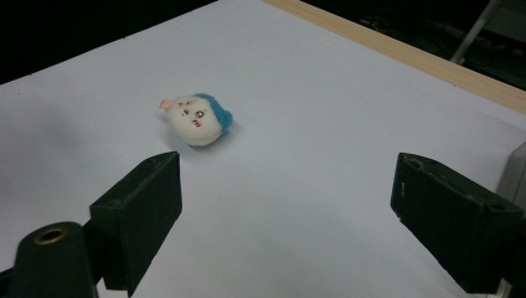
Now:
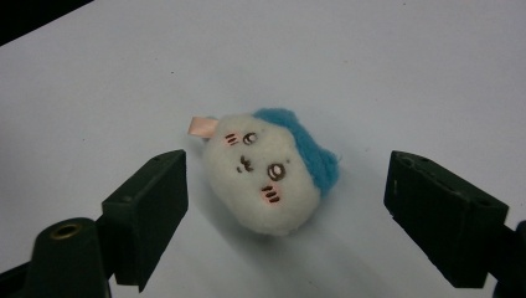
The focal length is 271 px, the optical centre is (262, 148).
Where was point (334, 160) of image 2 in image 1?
[229, 114]
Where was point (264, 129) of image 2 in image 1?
[196, 99]
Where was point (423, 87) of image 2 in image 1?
[288, 91]
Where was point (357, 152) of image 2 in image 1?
[248, 118]
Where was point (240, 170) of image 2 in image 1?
[183, 114]
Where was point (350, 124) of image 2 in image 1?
[246, 107]
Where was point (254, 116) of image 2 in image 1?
[192, 95]
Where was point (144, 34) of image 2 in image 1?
[134, 63]
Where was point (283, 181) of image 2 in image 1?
[202, 118]
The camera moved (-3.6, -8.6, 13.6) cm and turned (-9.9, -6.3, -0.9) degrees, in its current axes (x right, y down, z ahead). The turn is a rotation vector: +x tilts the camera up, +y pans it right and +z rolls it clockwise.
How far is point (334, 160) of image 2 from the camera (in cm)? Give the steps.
In image 1: (229, 114)
Lens distortion: small
Without the rotation = (229, 114) rotated by (9.9, 6.3, 0.9) degrees = (259, 65)
Disparity in y = 65 − 160 = -95 px
Pixels from centre = 65 − 148 = -83 px
Depth = (focal length × move down − pixels from centre × move ahead) / disparity = (271 × (-8.6) − (-83) × 13.6) / (-95) = (-2330.6 − (-1128.8)) / (-95) = -1201.8 / (-95) = 12.7 cm
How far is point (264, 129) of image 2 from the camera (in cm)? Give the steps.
In image 1: (196, 99)
Lens distortion: small
Without the rotation = (196, 99) rotated by (9.9, 6.3, 0.9) degrees = (226, 49)
Disparity in y = 49 − 129 = -80 px
Pixels from centre = 49 − 148 = -99 px
Depth = (focal length × move down − pixels from centre × move ahead) / disparity = (271 × (-8.6) − (-99) × 13.6) / (-80) = (-2330.6 − (-1346.4)) / (-80) = -984.2 / (-80) = 12.3 cm
